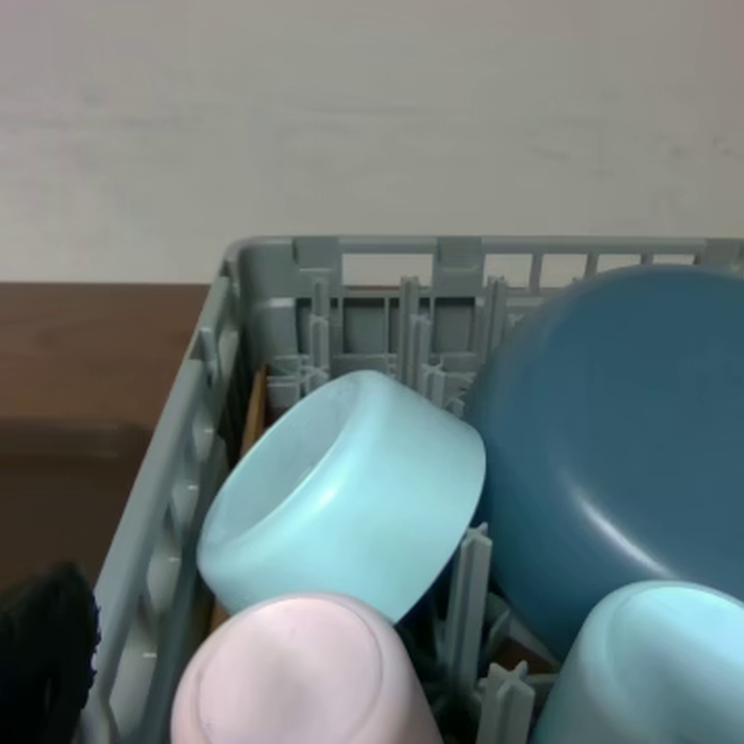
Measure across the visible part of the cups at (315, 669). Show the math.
Real span ≈ 5.5 cm
Edge pixels: (187, 669), (414, 669)
Apparent span = 414 − 187 = 227 px
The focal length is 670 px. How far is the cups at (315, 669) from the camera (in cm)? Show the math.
Depth = focal length × real span / apparent span = 670 × 5.5 / 227 = 16.2 cm
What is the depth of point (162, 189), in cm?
57.3
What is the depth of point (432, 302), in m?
0.46
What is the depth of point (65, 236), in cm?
58.6
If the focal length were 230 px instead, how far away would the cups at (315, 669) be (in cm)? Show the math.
Depth = focal length × real span / apparent span = 230 × 5.5 / 227 = 5.6 cm
